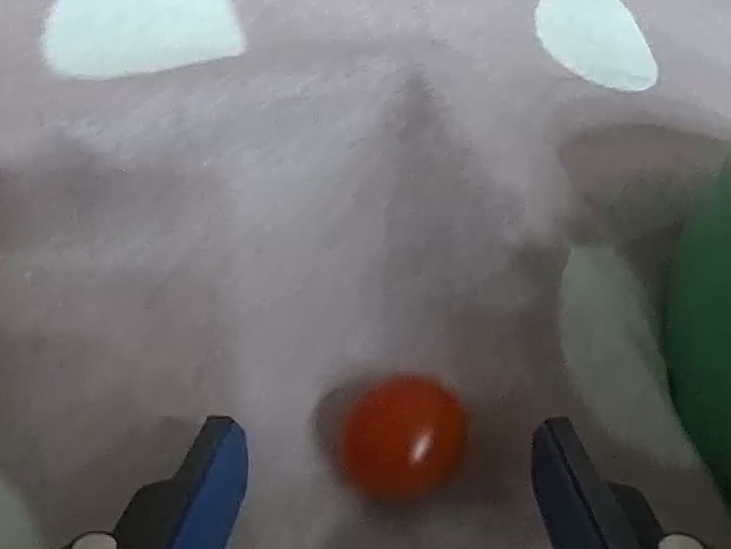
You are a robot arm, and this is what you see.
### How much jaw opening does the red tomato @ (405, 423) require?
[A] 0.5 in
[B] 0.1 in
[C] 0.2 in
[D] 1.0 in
D

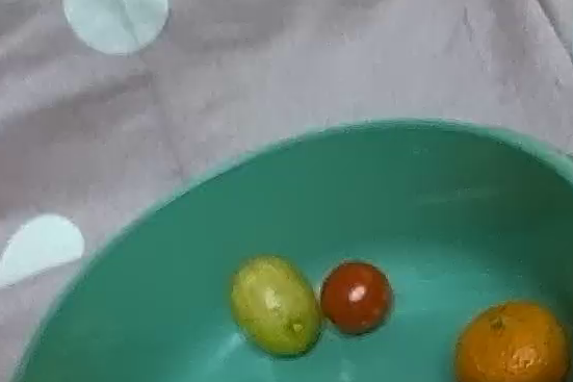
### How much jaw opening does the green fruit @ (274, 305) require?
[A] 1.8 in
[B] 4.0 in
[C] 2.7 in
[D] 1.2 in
A

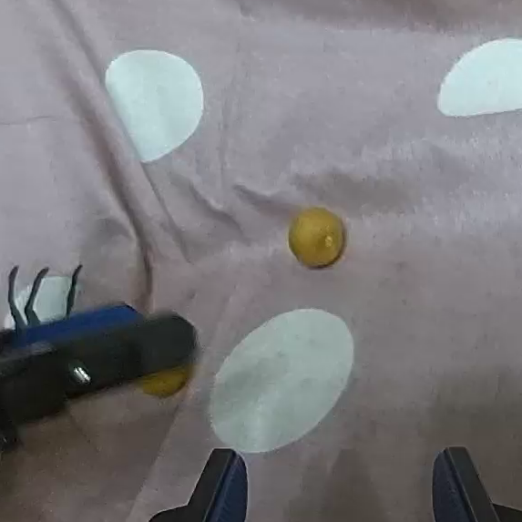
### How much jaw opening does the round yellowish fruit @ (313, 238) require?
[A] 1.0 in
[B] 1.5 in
A

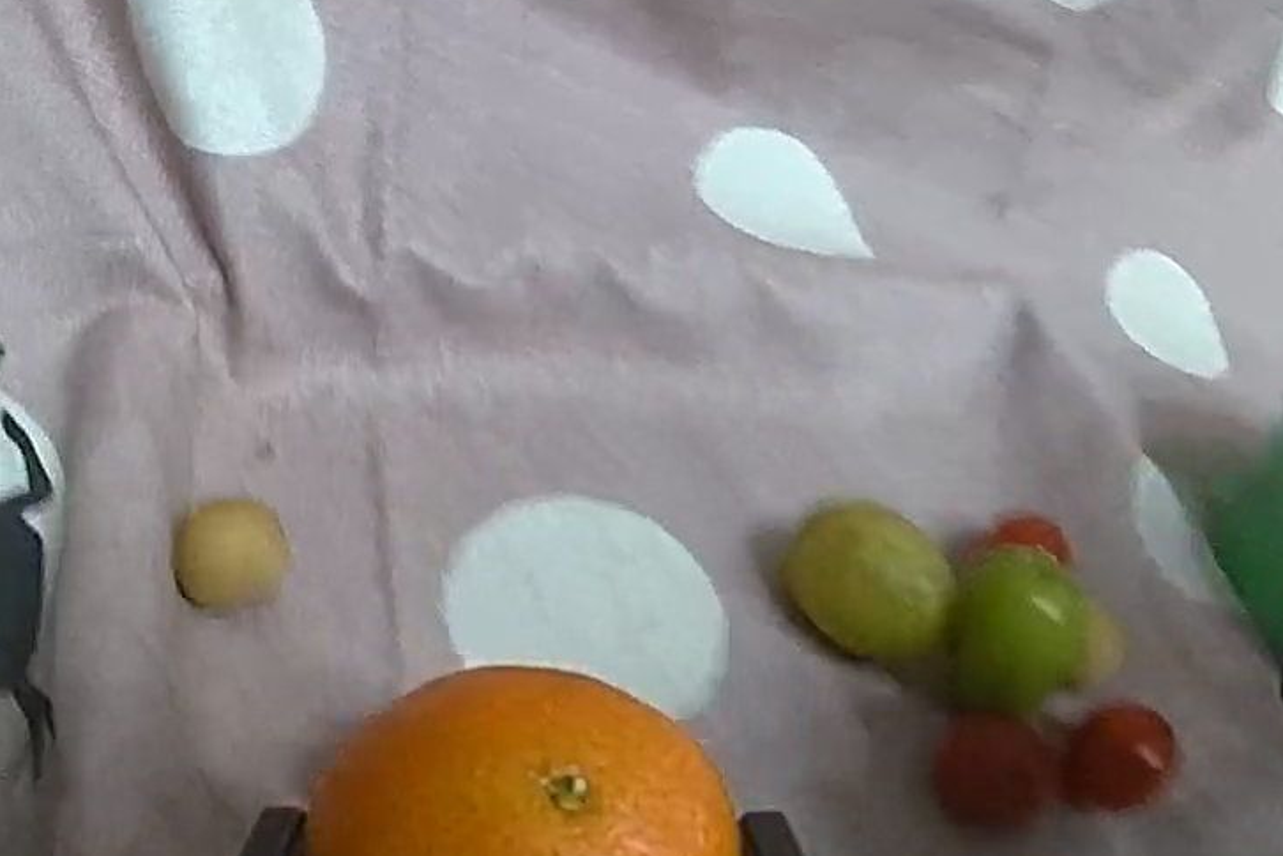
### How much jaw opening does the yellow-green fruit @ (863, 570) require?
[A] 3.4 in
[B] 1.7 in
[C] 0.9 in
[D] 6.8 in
B

